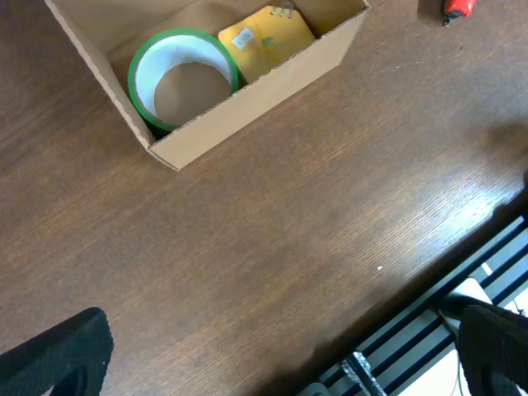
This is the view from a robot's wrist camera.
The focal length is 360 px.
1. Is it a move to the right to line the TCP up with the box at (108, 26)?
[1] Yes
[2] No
2
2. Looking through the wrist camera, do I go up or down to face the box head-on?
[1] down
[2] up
2
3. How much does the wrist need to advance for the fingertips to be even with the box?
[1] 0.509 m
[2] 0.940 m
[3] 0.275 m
3
